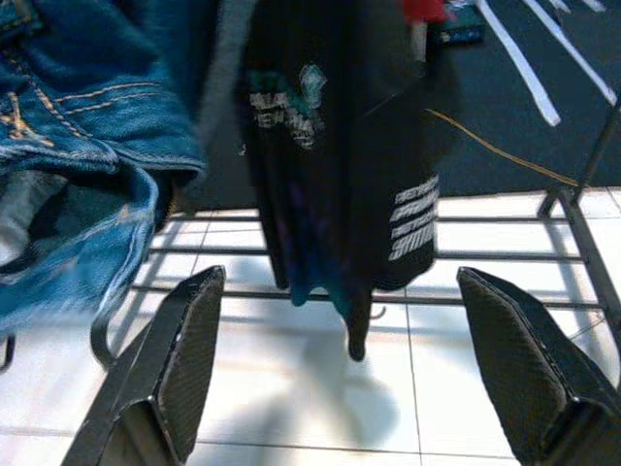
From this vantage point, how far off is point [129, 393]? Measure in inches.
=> 2.7in
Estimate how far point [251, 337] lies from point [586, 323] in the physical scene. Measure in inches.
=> 26.8in
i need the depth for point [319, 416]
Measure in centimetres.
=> 74.4cm
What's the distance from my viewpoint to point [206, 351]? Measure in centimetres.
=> 9.0cm
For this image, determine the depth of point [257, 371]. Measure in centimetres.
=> 82.3cm
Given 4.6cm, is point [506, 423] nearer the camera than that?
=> No
